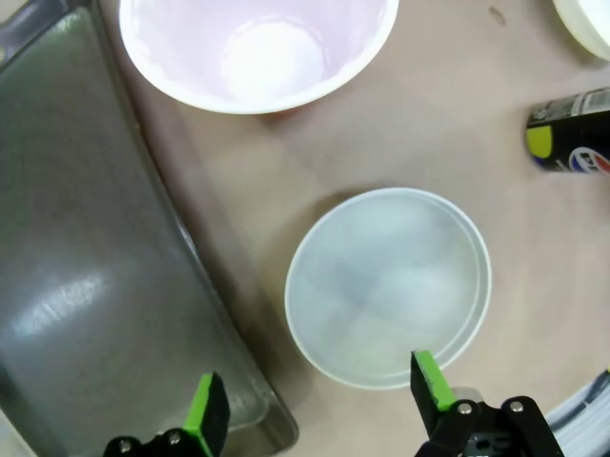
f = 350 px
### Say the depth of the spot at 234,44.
0.185 meters.

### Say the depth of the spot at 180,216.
0.205 meters.

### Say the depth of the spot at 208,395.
0.111 meters.

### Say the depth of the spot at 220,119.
0.197 meters.

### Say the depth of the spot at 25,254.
0.191 meters.

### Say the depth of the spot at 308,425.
0.245 meters.

